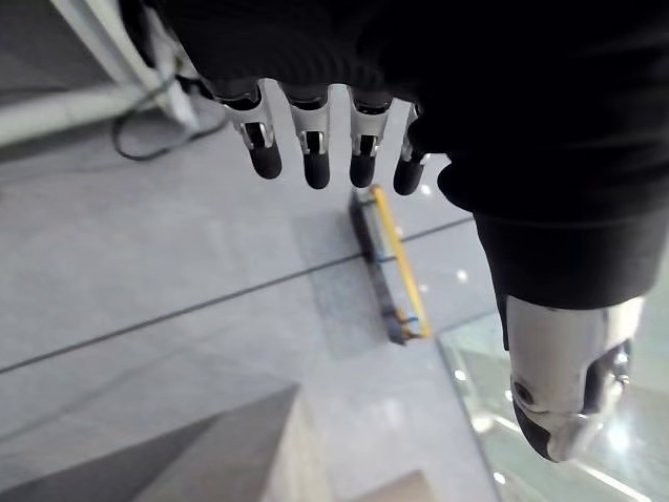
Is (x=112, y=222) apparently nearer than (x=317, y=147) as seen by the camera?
No

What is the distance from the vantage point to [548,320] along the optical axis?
88 millimetres

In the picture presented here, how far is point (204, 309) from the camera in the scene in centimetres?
59.4

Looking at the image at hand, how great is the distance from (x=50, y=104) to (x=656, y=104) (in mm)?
763

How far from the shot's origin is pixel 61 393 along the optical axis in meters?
0.539

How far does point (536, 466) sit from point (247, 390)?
0.562 m

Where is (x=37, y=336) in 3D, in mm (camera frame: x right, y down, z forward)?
(-528, 152, 559)

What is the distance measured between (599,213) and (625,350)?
0.061 metres

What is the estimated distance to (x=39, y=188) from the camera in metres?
0.623

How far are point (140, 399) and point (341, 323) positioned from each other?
1.239 feet

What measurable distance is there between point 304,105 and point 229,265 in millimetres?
526

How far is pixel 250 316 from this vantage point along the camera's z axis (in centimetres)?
59.7

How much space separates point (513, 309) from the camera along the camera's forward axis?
9.7cm

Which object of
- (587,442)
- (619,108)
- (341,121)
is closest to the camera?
(619,108)

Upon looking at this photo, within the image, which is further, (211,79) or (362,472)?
(362,472)

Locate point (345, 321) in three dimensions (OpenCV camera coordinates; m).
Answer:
(0.021, 0.140, 0.609)

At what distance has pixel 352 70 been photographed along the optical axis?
6.6 centimetres

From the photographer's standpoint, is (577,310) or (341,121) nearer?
(577,310)

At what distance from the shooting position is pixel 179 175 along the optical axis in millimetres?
657

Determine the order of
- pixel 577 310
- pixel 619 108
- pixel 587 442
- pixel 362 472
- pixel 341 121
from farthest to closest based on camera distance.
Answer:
pixel 341 121, pixel 362 472, pixel 587 442, pixel 577 310, pixel 619 108

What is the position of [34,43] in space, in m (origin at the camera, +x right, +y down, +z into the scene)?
(-0.667, -0.461, 0.703)

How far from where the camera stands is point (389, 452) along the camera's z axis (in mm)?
556

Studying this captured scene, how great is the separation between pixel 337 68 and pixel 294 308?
0.567 metres
